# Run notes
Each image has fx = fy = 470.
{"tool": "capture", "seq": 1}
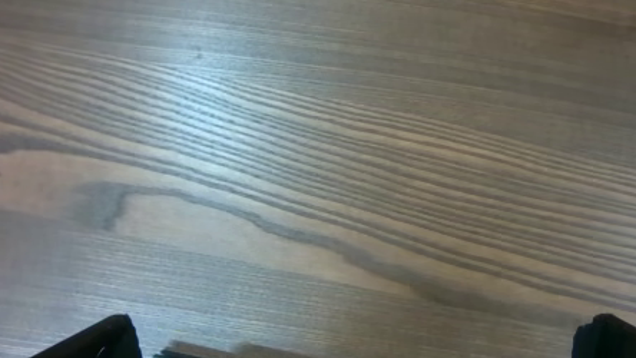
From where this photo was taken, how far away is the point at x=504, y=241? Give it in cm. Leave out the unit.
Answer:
37.5
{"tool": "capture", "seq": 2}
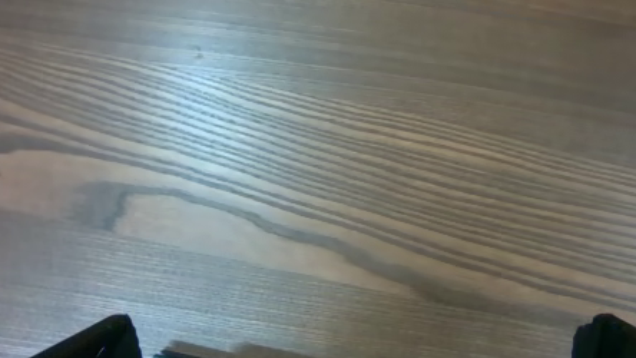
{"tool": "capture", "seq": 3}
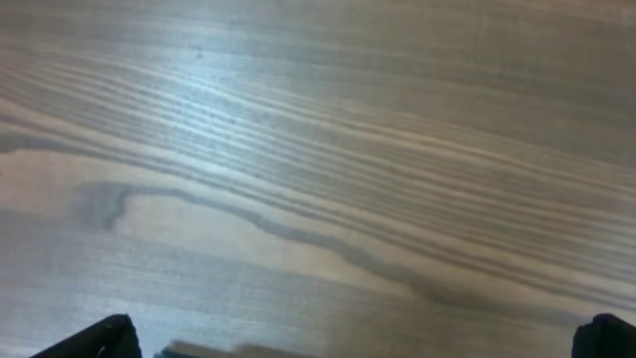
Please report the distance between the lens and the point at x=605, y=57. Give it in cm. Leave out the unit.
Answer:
37.6
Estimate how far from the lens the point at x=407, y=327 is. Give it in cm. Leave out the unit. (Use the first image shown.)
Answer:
37.8
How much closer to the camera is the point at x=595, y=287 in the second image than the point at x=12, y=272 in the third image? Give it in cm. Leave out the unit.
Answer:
7.1
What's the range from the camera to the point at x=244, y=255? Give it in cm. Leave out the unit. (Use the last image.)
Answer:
40.4
